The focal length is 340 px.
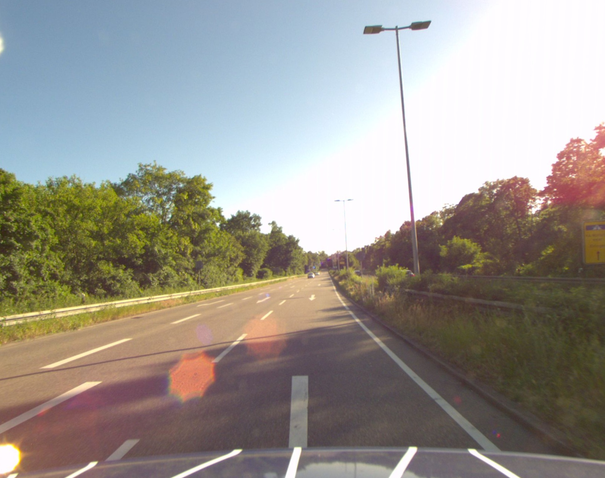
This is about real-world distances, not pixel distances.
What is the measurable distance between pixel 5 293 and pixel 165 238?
1738cm

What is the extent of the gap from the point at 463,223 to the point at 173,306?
6703 cm

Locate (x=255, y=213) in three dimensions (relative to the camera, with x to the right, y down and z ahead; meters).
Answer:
(-9.56, -4.86, 70.11)

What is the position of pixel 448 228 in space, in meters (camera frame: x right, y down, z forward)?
(30.36, -1.89, 72.25)

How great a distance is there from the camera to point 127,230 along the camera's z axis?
2724 cm

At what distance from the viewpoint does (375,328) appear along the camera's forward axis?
9.62 m

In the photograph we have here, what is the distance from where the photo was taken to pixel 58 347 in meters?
9.29

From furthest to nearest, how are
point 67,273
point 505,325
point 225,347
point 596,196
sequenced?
point 596,196, point 67,273, point 225,347, point 505,325

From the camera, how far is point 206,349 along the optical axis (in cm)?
780

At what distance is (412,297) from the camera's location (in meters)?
12.2

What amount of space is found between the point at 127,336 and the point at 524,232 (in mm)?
84294

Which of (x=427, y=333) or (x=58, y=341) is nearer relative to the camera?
(x=427, y=333)

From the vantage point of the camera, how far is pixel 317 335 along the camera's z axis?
894cm

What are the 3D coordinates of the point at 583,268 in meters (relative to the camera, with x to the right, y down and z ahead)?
(15.11, 1.65, 18.47)

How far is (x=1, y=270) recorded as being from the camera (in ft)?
47.3

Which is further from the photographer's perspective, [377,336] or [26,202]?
[26,202]

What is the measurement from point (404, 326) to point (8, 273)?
16293 mm

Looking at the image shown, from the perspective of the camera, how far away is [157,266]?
28.5 meters

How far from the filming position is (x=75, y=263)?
2448 centimetres

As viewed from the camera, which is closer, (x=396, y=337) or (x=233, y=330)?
(x=396, y=337)

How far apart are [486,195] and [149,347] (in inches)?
2791

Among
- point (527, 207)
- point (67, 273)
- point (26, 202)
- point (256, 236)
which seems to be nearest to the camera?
point (26, 202)

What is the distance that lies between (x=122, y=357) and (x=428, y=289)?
8.74 meters
